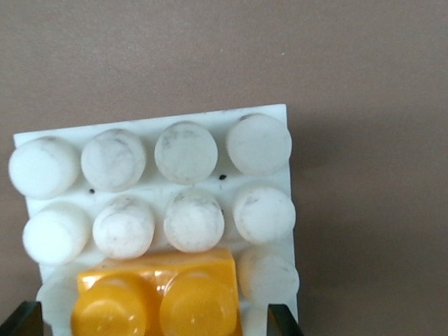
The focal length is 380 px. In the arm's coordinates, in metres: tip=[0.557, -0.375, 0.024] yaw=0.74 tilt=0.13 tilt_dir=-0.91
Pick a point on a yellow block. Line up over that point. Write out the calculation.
Yellow block: at (156, 300)
Where the gripper would land: (156, 311)
Gap right in the picture: about 0.001 m
Gap up in the picture: about 0.010 m
Picture right, in the arm's axes = (cos(yaw), sin(yaw)) = (cos(0.74), sin(0.74)) = (0.738, 0.674)
Picture up, in the arm's axes = (-sin(yaw), cos(yaw)) = (-0.674, 0.738)
Move = gap right * picture right + gap up * picture up = 0.001 * (0.738, 0.674) + 0.010 * (-0.674, 0.738) = (-0.006, 0.008) m
Goal = tip + move = (0.557, -0.375) + (-0.006, 0.008) = (0.551, -0.367) m
Length of the move = sqrt((-0.006)^2 + 0.008^2) = 0.010 m
Lined up already (within 0.02 m)? 0.010 < 0.02, so yes
